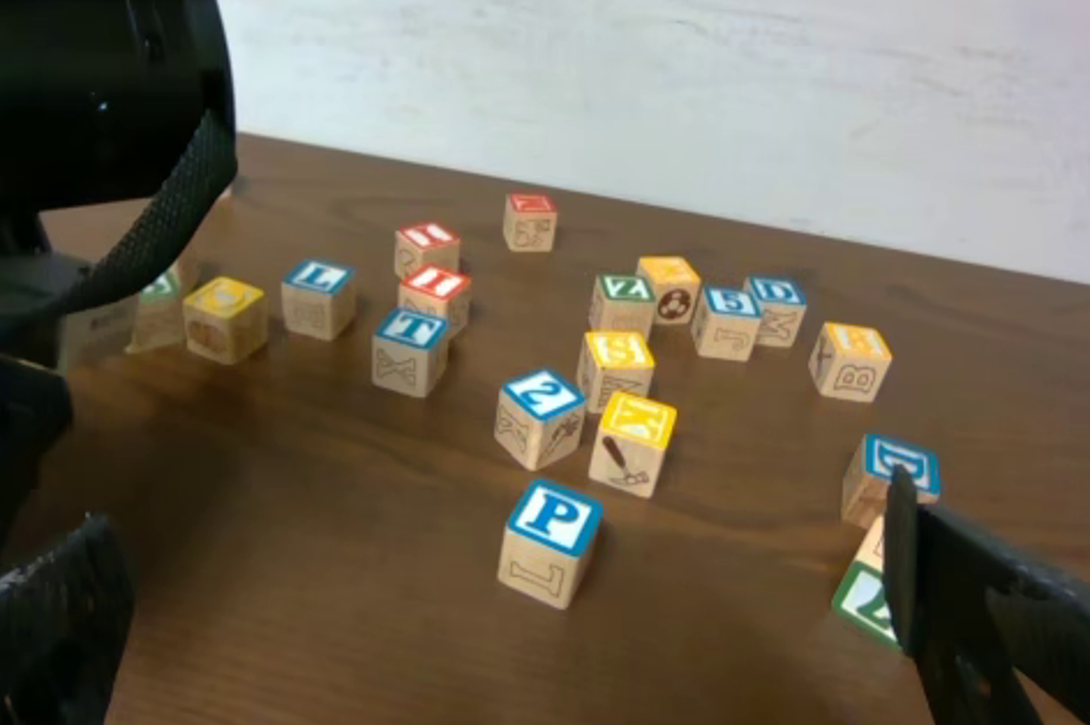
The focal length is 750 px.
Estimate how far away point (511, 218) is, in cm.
51.0
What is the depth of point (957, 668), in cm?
8.5
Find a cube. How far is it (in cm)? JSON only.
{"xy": [560, 513], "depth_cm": 27.8}
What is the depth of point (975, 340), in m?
0.478
